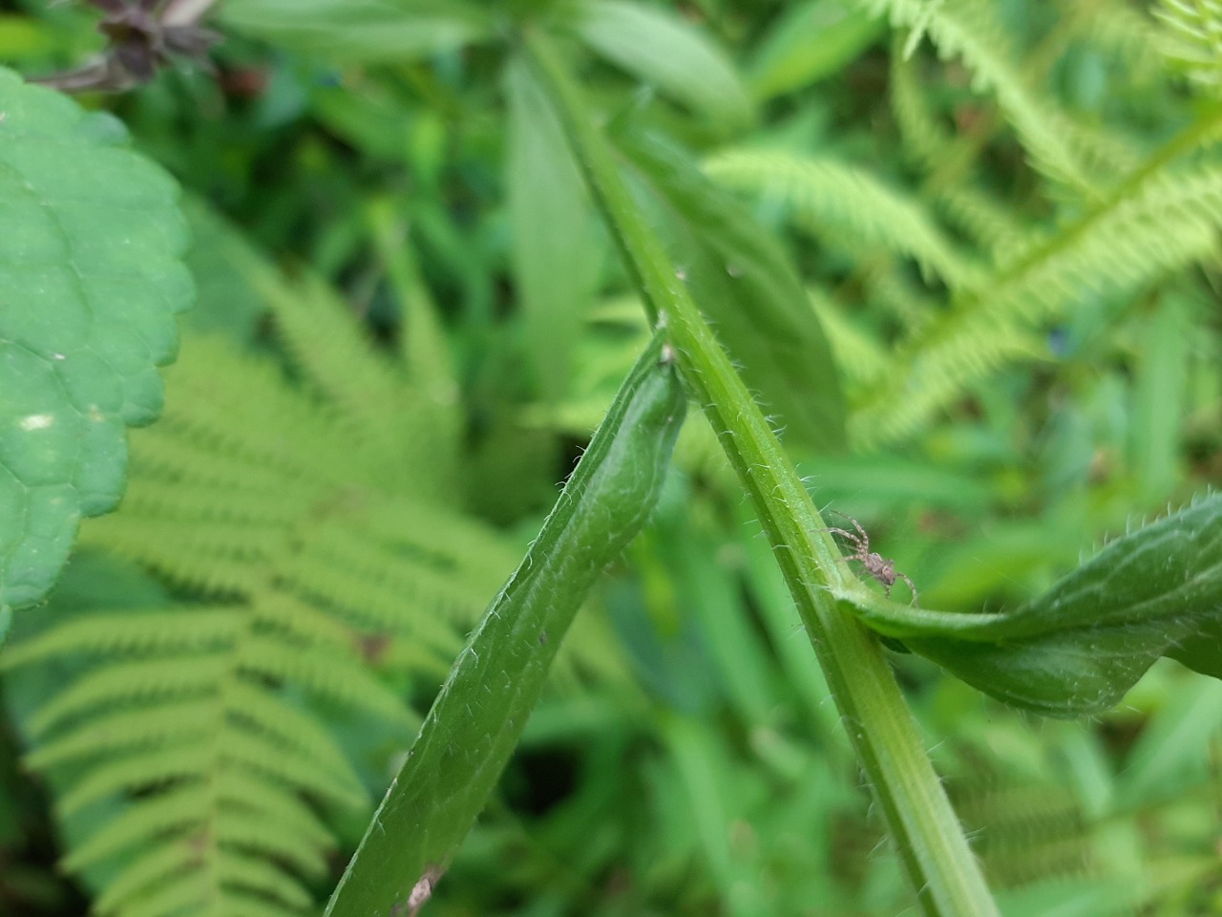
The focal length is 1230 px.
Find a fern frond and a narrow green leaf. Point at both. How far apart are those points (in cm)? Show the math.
Fern frond: at (845, 206), depth ≈ 17.0 cm
Narrow green leaf: at (548, 231), depth ≈ 15.2 cm
Difference in the image plane ≈ 4.0 cm
Depth difference = 17.0 − 15.2 = 1.8 cm
Straight-line distance = √(difference in the image plane² + depth difference²) = √(4.0² + 1.8²) = 4.4 cm
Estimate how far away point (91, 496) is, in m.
0.089
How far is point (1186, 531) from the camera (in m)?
0.077
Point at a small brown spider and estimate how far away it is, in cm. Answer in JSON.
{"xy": [872, 558], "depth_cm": 9.2}
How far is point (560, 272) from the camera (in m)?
0.153
